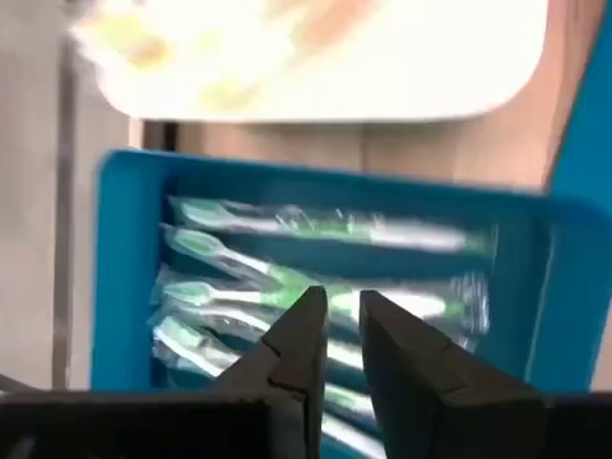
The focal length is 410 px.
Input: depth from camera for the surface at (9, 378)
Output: 66.6 inches.
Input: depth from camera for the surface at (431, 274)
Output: 9.1 inches.
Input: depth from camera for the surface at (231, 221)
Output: 10.4 inches.
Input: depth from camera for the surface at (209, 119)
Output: 8.4 inches.
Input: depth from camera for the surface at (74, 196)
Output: 57.8 inches.
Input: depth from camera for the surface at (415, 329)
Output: 3.2 inches.
